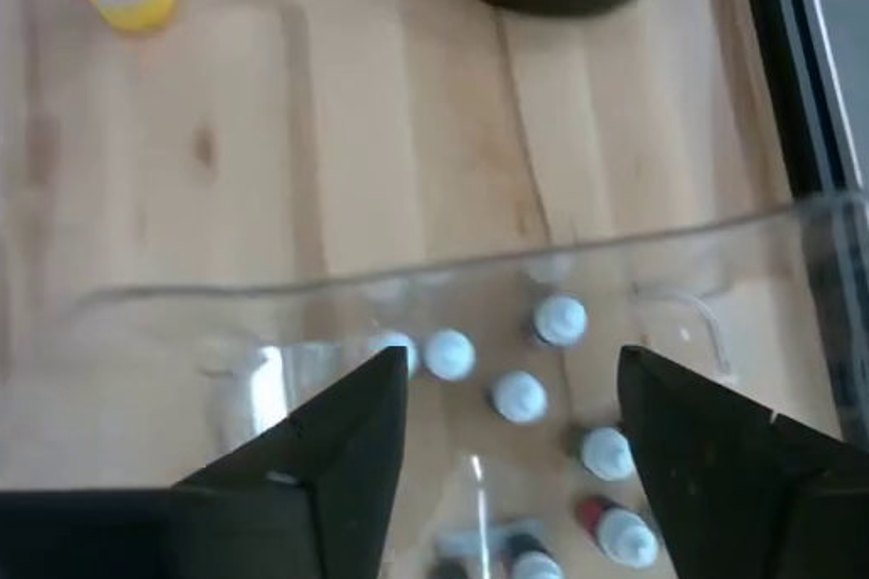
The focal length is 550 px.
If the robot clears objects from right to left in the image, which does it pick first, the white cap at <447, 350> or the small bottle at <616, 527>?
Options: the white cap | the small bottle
the small bottle
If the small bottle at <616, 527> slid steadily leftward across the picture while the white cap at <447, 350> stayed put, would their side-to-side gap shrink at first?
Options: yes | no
yes
